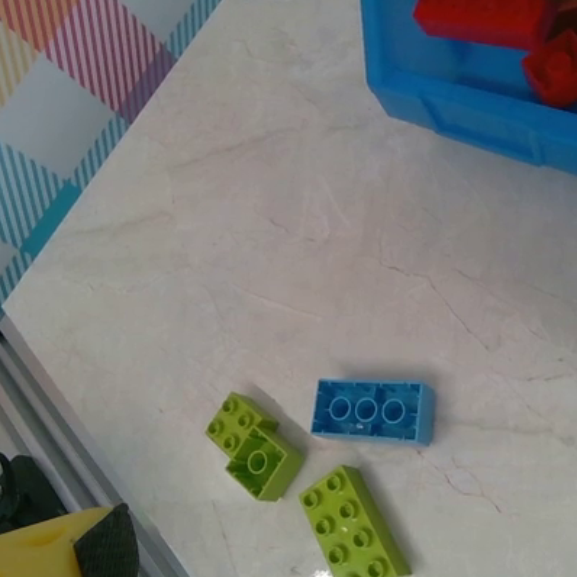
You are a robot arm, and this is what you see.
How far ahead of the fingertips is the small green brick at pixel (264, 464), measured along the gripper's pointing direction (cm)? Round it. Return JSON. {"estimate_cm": 20}
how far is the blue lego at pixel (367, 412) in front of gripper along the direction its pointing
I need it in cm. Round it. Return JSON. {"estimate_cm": 19}
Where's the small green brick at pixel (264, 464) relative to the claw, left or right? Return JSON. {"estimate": "left"}
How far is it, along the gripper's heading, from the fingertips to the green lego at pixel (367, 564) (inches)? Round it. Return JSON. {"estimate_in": 5}
